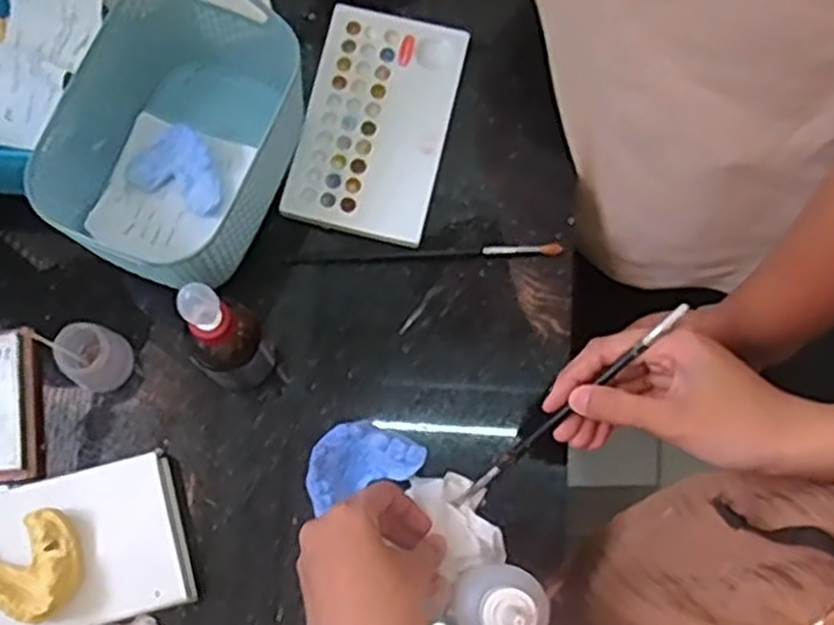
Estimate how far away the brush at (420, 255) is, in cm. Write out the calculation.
Edges: (293, 259), (566, 249)
Physical size across the view ≈ 17.5 cm
Size in the image = sqrt((566 - 293)^2 + (259 - 249)^2) = 273 px
Focal length ≈ 820 px
Distance = focal length * physical size / size in the image = 820 * 17.5 / 273 = 52.6 cm
